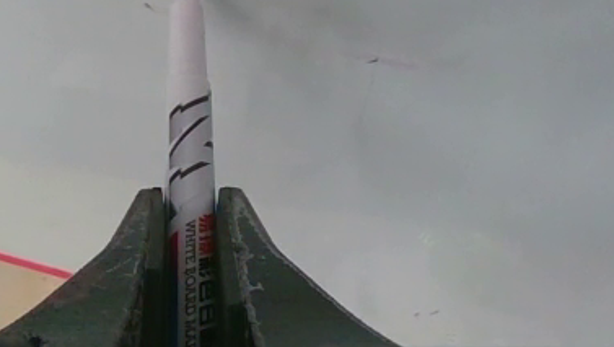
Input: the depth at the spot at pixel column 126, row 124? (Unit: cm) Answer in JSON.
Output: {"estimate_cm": 22.7}
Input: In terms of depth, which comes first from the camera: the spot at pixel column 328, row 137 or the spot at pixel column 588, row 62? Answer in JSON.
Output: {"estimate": "spot at pixel column 588, row 62"}
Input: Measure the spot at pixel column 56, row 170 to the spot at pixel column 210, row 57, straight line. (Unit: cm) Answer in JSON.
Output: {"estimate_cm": 10.0}
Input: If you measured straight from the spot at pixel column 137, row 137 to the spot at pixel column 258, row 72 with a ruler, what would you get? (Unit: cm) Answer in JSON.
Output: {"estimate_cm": 5.8}
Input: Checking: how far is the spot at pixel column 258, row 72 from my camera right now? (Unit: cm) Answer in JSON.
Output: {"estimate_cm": 19.6}
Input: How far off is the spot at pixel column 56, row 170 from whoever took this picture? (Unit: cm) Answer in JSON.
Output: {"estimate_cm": 25.9}
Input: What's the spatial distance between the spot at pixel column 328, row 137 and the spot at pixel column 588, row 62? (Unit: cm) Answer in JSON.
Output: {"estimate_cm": 7.4}
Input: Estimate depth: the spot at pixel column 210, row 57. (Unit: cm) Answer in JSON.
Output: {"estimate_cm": 19.3}
